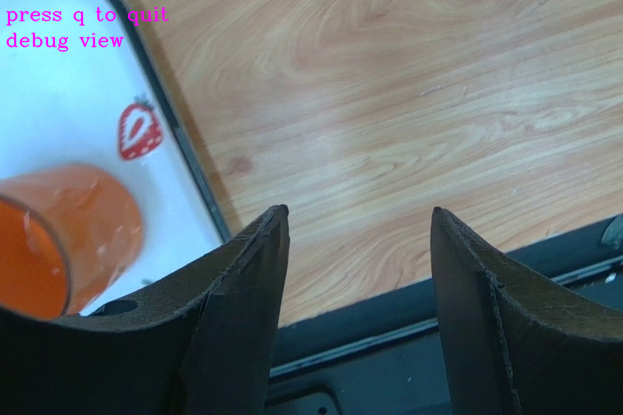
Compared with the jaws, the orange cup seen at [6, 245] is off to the left.
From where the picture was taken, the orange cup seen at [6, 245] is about 29 centimeters away.
